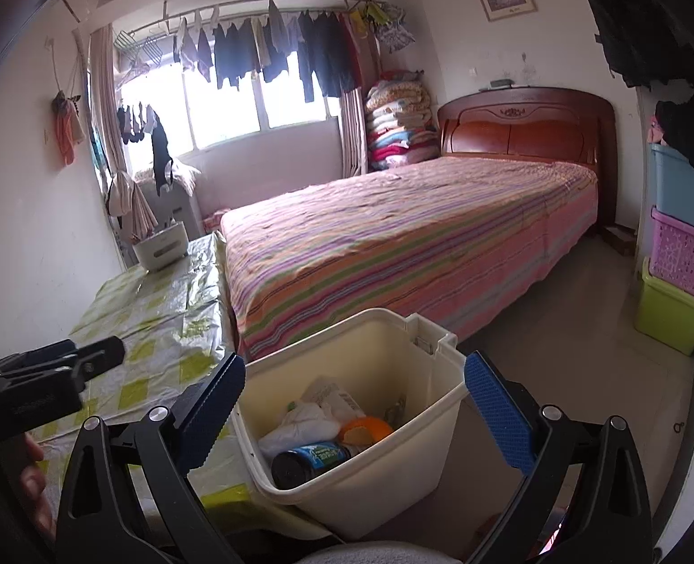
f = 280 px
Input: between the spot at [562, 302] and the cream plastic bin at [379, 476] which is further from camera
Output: That's the spot at [562, 302].
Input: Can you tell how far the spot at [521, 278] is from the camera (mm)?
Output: That's 806 mm.
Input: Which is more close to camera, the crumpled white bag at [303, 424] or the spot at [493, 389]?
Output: Going with the spot at [493, 389].
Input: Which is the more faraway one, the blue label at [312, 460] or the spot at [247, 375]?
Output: The spot at [247, 375] is the farther one.
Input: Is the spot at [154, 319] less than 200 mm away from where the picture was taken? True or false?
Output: false
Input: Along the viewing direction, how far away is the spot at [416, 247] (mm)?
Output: It's about 582 mm away.
